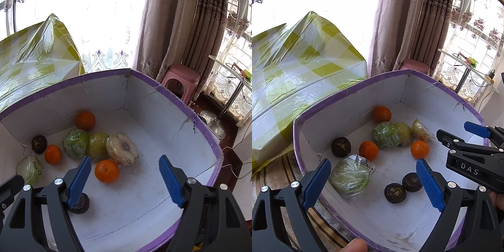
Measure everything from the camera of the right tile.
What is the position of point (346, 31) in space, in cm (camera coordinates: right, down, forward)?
(-22.8, -72.1, 68.2)

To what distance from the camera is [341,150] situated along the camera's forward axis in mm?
212

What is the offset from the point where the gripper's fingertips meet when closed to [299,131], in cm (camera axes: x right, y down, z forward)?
(-9.7, -3.1, 0.2)

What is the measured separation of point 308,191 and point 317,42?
34.8 centimetres

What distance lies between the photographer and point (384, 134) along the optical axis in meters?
0.228

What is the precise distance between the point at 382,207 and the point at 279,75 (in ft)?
1.211

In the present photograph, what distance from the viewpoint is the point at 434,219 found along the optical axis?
16.0 cm

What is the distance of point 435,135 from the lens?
29.7 cm

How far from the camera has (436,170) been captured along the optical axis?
9.09 inches

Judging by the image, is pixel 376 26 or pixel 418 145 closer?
pixel 418 145

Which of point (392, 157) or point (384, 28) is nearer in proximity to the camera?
point (392, 157)

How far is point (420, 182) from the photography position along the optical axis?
0.591 feet

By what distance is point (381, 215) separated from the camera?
0.162 m

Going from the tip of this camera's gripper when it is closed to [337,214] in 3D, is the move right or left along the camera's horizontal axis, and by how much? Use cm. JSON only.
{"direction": "left", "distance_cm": 2.8}

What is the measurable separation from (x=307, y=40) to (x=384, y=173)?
406 mm

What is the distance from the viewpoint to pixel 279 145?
0.119m

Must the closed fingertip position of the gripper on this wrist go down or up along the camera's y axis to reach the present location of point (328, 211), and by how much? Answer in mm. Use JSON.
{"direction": "down", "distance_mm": 33}

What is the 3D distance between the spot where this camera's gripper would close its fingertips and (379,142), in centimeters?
10.5

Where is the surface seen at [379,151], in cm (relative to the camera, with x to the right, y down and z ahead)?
(0.2, 5.3, 24.4)

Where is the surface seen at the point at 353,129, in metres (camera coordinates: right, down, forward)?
(-0.055, 0.008, 0.264)

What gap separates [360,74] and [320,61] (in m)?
0.131

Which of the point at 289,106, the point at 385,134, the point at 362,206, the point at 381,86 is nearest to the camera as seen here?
the point at 289,106

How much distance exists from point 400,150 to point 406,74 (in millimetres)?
189

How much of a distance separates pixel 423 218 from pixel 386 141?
17.4 centimetres

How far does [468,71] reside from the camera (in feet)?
3.008

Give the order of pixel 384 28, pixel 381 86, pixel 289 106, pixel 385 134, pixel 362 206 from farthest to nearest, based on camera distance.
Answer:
pixel 384 28, pixel 381 86, pixel 385 134, pixel 362 206, pixel 289 106

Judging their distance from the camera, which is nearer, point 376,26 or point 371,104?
point 371,104
